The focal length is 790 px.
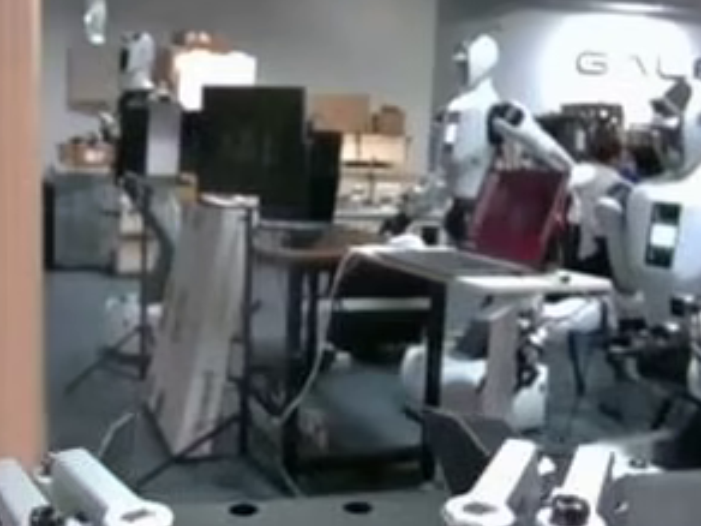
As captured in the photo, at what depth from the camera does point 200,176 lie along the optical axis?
2.319m

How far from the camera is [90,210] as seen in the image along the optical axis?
19.263 ft

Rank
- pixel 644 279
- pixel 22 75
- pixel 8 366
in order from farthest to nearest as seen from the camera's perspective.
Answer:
pixel 644 279 → pixel 8 366 → pixel 22 75

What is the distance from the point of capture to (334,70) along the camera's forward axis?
288.60 inches

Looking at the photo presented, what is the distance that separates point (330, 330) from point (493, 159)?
1542 mm

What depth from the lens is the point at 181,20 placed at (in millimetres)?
7139

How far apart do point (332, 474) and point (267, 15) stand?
216.60 inches

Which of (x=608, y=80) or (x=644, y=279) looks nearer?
(x=644, y=279)

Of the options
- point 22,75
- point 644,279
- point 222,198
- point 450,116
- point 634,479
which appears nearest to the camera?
point 634,479

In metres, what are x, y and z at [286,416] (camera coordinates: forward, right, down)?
(2.407, -0.200, 0.465)

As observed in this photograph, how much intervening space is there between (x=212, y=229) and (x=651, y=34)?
5787 mm

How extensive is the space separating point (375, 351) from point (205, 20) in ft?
13.971

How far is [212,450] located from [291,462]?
32.5 cm

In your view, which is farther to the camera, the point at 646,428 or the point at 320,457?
the point at 646,428

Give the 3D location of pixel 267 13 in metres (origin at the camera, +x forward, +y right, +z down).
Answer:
(7.206, -0.779, -2.312)

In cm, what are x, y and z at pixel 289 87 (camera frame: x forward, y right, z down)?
(224.3, -18.0, -50.2)

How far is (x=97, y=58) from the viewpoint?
7.188m

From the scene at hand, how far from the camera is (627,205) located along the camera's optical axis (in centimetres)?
220.0

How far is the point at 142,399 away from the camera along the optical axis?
329.4 cm

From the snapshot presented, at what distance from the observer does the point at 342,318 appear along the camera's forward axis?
421.5cm

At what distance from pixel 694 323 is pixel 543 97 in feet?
19.201

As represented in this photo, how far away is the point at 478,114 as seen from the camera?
307.0cm

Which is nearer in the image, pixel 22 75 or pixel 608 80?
pixel 22 75
